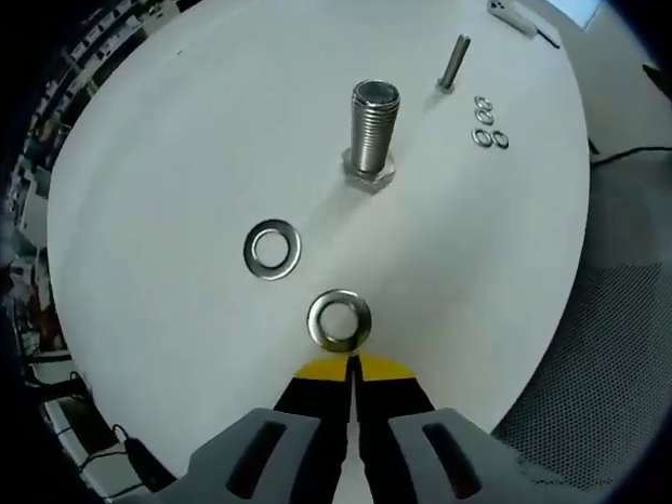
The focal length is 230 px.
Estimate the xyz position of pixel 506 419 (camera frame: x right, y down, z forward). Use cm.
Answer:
(13.3, 13.4, 10.6)

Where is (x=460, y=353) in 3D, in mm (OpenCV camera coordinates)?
(79, 65, 121)

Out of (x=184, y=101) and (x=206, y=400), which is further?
(x=184, y=101)

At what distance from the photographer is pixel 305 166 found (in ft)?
0.480

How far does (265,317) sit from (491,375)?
160 millimetres

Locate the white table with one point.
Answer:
[150, 185]

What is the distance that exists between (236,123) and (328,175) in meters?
0.099

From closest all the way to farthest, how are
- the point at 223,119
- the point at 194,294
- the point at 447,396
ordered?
1. the point at 447,396
2. the point at 194,294
3. the point at 223,119

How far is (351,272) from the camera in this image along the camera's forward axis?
0.134 m

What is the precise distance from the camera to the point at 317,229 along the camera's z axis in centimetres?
13.9

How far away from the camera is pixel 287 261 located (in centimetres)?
13.7

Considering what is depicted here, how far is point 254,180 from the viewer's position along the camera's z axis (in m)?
0.148

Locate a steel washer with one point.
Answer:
(340,319)

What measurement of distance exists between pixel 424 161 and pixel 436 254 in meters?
0.065

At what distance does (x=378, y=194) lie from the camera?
140 mm

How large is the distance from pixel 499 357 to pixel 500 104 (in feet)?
0.760

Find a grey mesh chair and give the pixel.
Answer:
[606,358]

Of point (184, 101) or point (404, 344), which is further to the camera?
point (184, 101)

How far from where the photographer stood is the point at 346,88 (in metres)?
0.157

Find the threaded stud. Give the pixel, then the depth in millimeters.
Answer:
(373, 124), 85 millimeters

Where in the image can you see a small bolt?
(455, 63)

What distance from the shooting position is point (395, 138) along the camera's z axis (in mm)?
146
